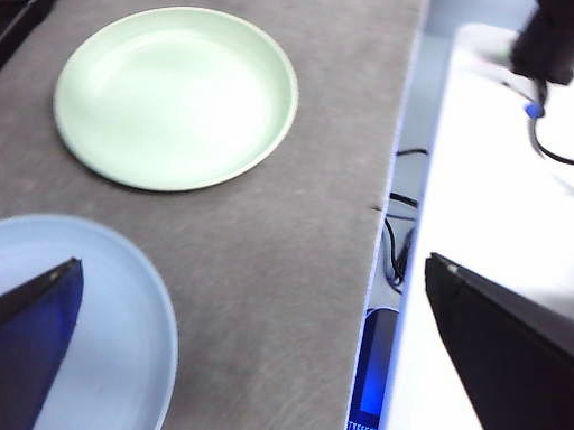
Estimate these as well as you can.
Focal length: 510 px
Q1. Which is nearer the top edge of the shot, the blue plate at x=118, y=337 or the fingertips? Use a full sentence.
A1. The fingertips are closer to the top edge than the blue plate at x=118, y=337.

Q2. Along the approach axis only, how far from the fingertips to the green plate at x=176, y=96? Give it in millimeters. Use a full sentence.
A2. The green plate at x=176, y=96 lies ahead of the gripper tips, along the gripper axis, by 335 millimeters.

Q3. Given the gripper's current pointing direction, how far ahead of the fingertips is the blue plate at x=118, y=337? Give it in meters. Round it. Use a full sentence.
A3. Along the gripper's pointing direction, the blue plate at x=118, y=337 lies ahead of the fingertips by 0.16 meters.

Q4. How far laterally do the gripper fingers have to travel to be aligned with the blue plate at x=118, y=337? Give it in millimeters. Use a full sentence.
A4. With respect to the gripper tips, the lateral displacement of the blue plate at x=118, y=337 is 91 millimeters left.

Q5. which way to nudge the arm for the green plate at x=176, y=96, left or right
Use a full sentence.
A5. For alignment with the green plate at x=176, y=96, the direction of travel is left.

